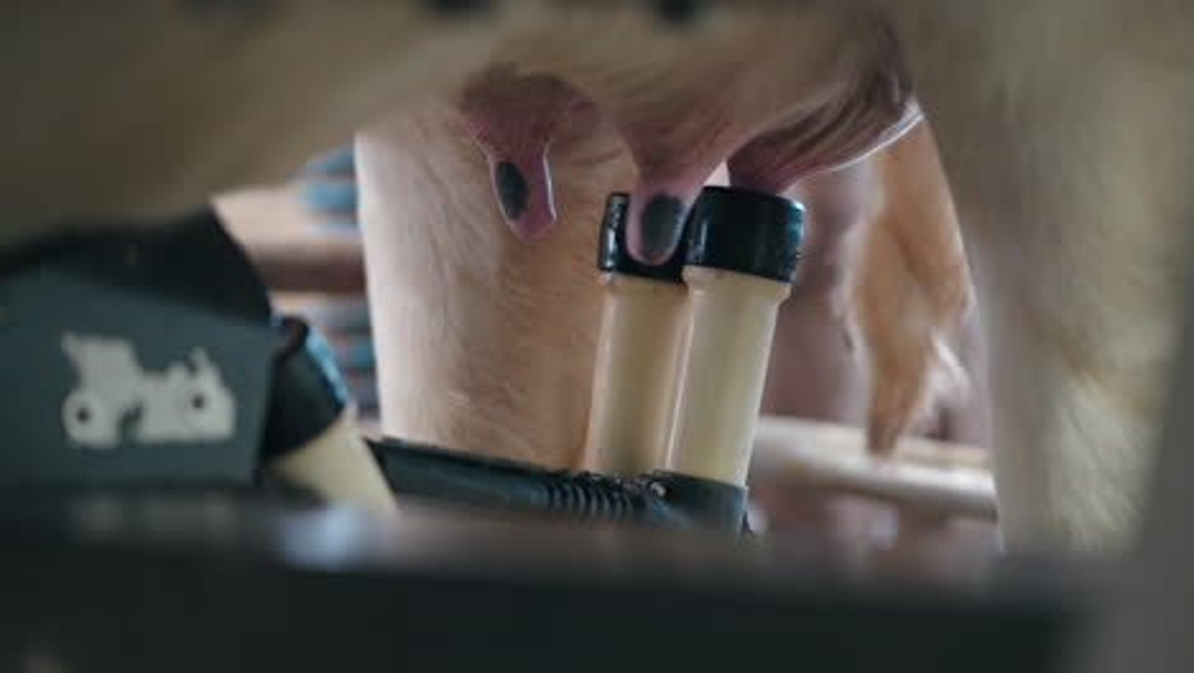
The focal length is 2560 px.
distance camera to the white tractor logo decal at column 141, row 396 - 0.99 m
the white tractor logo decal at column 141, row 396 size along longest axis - 0.06 m
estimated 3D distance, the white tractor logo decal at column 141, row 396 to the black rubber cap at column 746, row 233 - 0.54 m
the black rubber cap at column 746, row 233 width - 0.06 m
